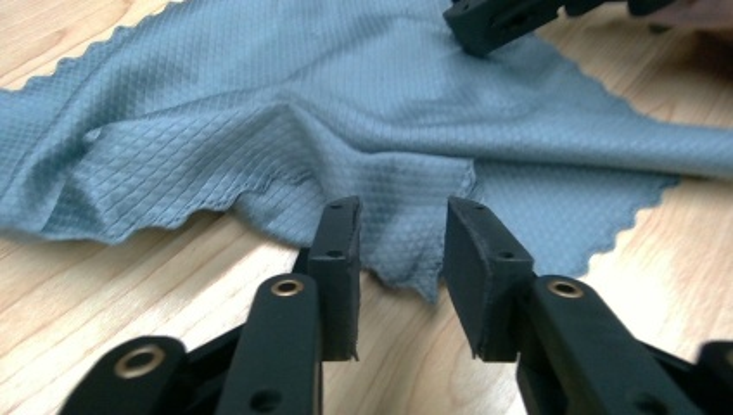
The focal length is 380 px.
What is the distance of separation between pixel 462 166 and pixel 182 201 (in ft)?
0.290

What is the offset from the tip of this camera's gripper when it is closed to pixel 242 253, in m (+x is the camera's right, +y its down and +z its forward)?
(-0.050, 0.007, 0.007)

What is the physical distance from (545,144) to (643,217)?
1.77 inches

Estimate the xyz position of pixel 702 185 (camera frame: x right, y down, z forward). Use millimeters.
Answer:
(123, -8, 136)

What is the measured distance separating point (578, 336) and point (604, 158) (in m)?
0.091

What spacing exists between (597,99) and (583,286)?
121 millimetres

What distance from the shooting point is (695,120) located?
15.3 centimetres

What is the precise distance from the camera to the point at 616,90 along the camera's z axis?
0.525 ft

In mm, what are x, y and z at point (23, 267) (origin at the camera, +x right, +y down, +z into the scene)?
(-108, 19, 117)

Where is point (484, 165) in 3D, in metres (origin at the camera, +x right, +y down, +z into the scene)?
(0.042, -0.015, 0.134)

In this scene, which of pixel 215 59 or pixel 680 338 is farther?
pixel 215 59

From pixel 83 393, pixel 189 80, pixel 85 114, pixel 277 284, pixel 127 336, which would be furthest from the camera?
pixel 189 80

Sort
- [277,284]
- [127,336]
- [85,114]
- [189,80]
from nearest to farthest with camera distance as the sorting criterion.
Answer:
[277,284] < [127,336] < [85,114] < [189,80]

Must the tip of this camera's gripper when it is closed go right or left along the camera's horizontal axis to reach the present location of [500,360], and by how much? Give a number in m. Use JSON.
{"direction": "right", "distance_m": 0.017}

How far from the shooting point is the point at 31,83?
0.156 meters

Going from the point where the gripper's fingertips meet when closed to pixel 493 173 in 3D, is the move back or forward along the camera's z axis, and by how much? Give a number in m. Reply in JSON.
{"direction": "forward", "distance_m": 0.022}

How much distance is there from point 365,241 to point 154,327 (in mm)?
67

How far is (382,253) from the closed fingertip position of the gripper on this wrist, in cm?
1.4

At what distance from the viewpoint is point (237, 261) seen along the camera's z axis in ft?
0.392

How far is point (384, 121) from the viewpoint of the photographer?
12.3 centimetres

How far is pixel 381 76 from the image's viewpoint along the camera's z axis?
15.2cm

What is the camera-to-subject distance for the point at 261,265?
0.391 ft

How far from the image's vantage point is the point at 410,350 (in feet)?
0.351

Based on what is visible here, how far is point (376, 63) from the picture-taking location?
0.158 metres

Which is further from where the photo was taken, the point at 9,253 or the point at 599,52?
the point at 599,52

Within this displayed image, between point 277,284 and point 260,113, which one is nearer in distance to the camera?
point 277,284

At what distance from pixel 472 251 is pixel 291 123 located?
7.1 centimetres
